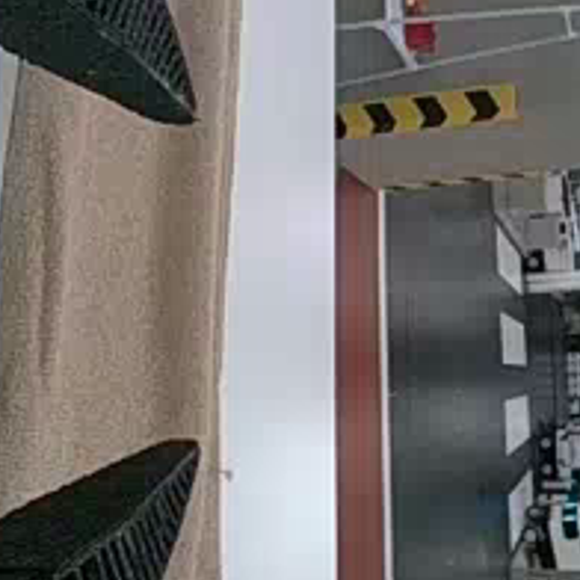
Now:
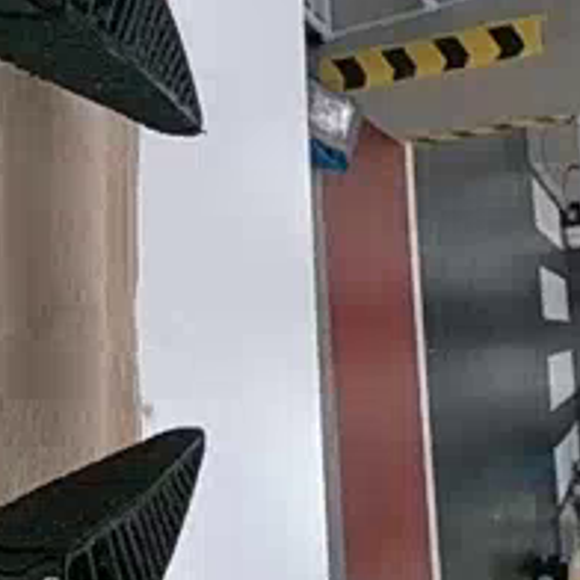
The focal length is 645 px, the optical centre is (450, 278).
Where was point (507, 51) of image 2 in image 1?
[482, 114]
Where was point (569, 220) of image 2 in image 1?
[530, 267]
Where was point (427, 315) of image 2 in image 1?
[392, 353]
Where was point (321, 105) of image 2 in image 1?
hidden
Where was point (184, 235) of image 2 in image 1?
[248, 312]
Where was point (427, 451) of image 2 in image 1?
[386, 493]
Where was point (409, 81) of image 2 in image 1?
[387, 135]
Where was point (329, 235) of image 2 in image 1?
hidden
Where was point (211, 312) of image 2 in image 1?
[262, 375]
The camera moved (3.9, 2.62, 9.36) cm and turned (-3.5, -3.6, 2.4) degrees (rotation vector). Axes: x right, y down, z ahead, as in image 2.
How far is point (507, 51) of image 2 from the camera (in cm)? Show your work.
Same point in image 1: (482, 114)
Lens distortion: small
With the camera's turn undone = (482, 114) rotated by (3.5, 3.6, -2.4) degrees = (516, 68)
Disparity in y = 68 - 51 = 17 px
Pixels from centre = 68 - 278 = -210 px
Depth = (focal length · move down - pixels from centre · move ahead) / disparity = (645 · 2.62 - (-210) · 9.36) / 17 = (1689.9 - (-1965.6)) / 17 = 3655.5 / 17 = 215.0 cm
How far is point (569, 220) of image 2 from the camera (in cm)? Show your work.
Same point in image 1: (530, 267)
Lens distortion: small
With the camera's turn undone = (530, 267) rotated by (3.5, 3.6, -2.4) degrees = (570, 223)
Disparity in y = 223 - 220 = 3 px, too small to triangulate
Estimated depth ≈ 920.9 cm
